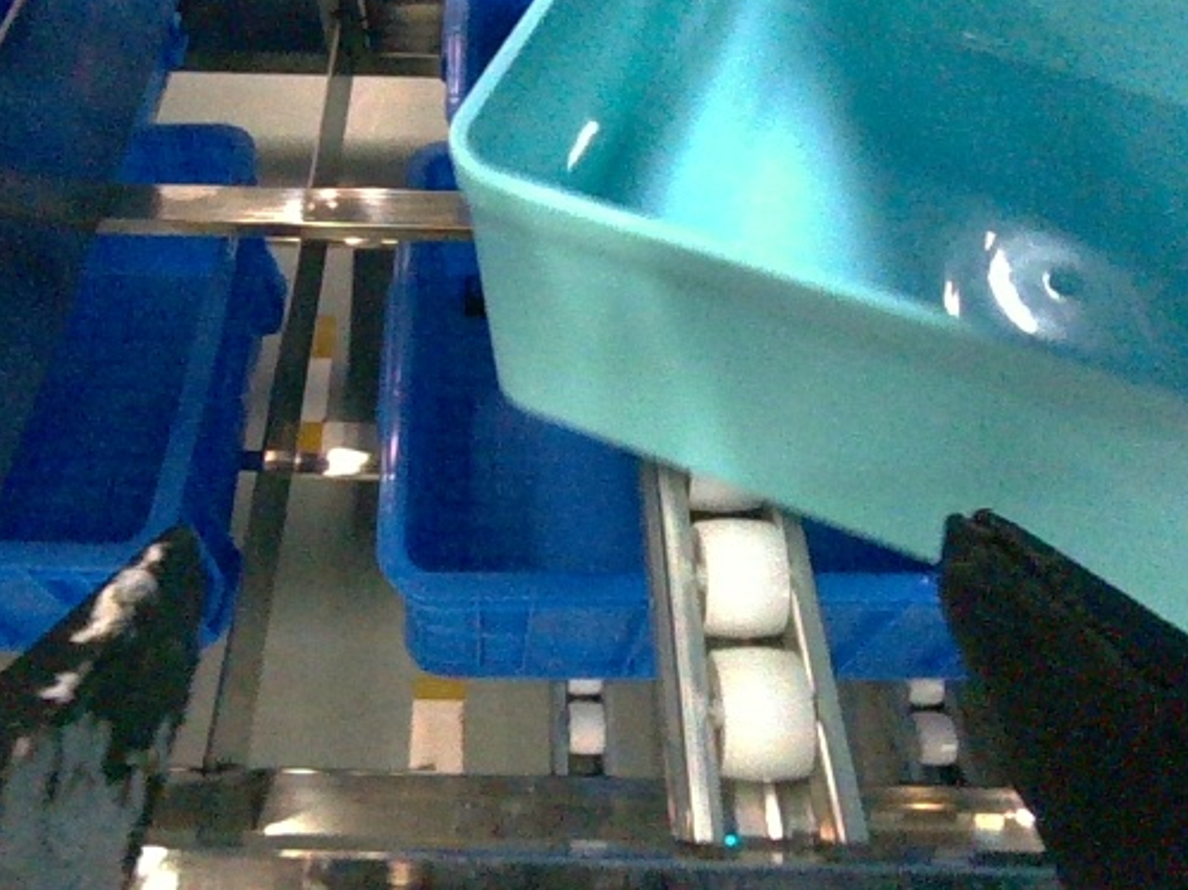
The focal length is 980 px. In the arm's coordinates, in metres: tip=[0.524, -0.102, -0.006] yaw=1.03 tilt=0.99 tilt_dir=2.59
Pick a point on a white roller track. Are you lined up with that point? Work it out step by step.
White roller track: at (740, 604)
Where the gripper would land, going straight down: (531, 709)
Gap right in the image ≈ 0.053 m
Gap up in the image ≈ 0.024 m
Image right, in the arm's axes = (cos(yaw), sin(yaw)) = (cos(1.03), sin(1.03)) = (0.515, 0.857)
Image up, in the arm's axes = (-sin(yaw), cos(yaw)) = (-0.857, 0.515)
Move = gap right × image right + gap up × image up = 0.053 × (0.515, 0.857) + 0.024 × (-0.857, 0.515) = (0.007, 0.058) m
New position = tip + move = (0.524, -0.102) + (0.007, 0.058) = (0.531, -0.044) m
Distance to move = √(0.007² + 0.058²) = 0.058 m
Lined up (within 0.02 m)? 0.058 ≥ 0.02, so no
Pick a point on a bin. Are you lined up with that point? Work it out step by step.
Bin: at (859, 220)
Where the gripper would land, going straight down: (531, 709)
Gap right in the image ≈ 0.128 m
Gap up in the image ≈ 0.168 m
Image right, in the arm's axes = (cos(yaw), sin(yaw)) = (cos(1.03), sin(1.03)) = (0.515, 0.857)
Image up, in the arm's axes = (-sin(yaw), cos(yaw)) = (-0.857, 0.515)
Move = gap right × image right + gap up × image up = 0.128 × (0.515, 0.857) + 0.168 × (-0.857, 0.515) = (-0.078, 0.196) m
New position = tip + move = (0.524, -0.102) + (-0.078, 0.196) = (0.446, 0.094) m
Distance to move = √((-0.078)² + 0.196²) = 0.211 m
Lined up (within 0.02 m)? 0.211 ≥ 0.02, so no
